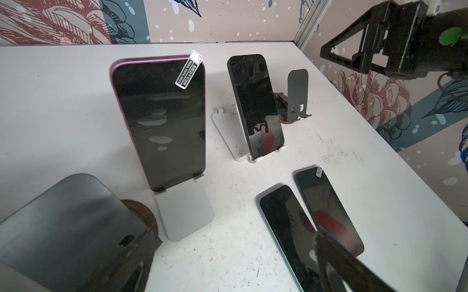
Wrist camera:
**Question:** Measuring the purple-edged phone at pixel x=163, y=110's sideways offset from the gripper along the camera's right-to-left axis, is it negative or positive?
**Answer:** positive

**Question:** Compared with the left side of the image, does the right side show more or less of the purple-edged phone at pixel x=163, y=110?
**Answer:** less

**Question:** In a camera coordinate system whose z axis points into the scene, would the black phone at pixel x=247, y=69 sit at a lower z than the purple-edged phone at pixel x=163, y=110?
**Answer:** no

